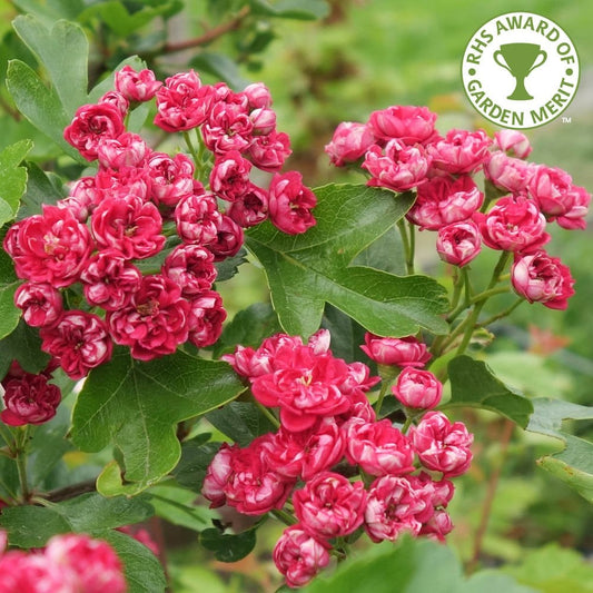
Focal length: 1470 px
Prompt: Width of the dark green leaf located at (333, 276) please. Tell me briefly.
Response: roughly 3.5cm

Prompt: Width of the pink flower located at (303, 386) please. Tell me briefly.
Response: roughly 1.7cm

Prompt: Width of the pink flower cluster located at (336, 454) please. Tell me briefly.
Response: roughly 5.3cm

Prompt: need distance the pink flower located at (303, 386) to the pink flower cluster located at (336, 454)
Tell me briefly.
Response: I get 1.5cm.

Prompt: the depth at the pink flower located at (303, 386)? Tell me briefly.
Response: 28.4cm or so.

